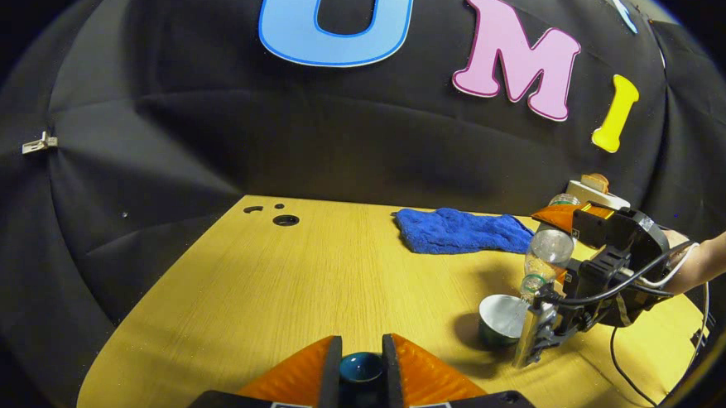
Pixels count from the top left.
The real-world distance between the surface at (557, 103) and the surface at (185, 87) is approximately eighty-seven centimetres.
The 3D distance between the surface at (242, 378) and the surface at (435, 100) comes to sixty centimetres.
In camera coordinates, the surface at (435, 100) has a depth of fifty-one centimetres.
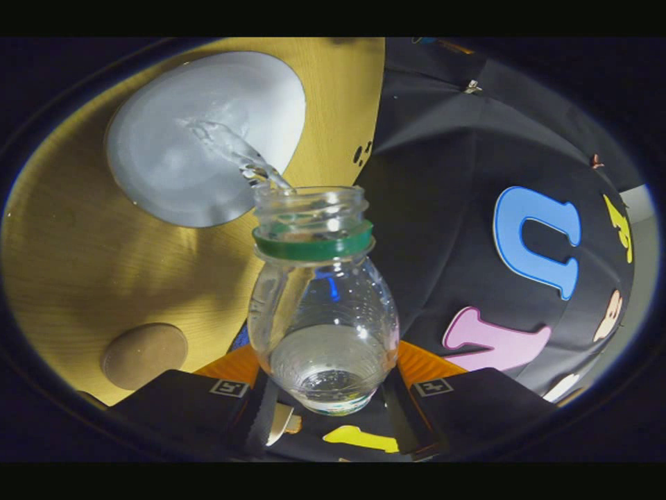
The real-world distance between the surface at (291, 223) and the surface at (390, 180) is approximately forty-eight centimetres.
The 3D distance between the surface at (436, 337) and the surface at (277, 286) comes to thirty-seven centimetres.
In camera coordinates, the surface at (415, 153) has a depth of fifty centimetres.
